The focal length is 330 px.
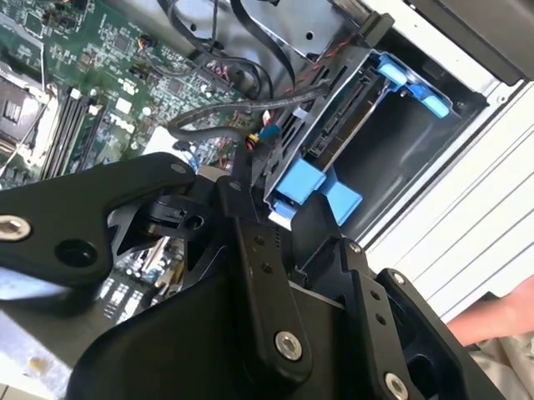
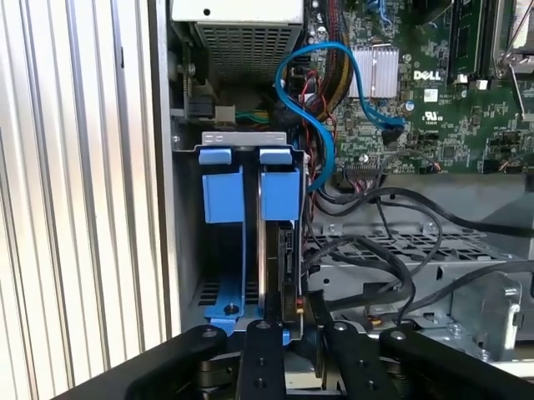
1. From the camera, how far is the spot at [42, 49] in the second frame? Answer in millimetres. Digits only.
295
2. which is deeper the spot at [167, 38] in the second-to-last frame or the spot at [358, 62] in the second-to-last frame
spot at [167, 38] in the second-to-last frame
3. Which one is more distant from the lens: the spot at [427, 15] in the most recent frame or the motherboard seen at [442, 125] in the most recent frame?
motherboard seen at [442, 125] in the most recent frame
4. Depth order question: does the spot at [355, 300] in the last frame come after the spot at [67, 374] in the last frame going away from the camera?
no
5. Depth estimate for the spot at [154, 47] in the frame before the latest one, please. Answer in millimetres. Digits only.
307
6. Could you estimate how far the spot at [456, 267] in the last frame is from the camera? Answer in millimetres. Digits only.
252
